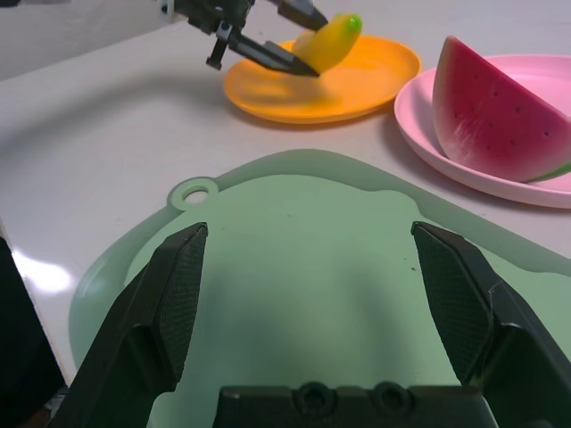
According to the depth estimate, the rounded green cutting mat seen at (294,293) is 19.1cm from the camera.
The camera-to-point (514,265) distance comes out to 18.4cm.
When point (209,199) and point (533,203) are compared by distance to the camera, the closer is point (533,203).
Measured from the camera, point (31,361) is 40.2cm away.
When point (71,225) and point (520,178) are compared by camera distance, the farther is point (71,225).
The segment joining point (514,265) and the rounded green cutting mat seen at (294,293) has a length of 11.7cm.
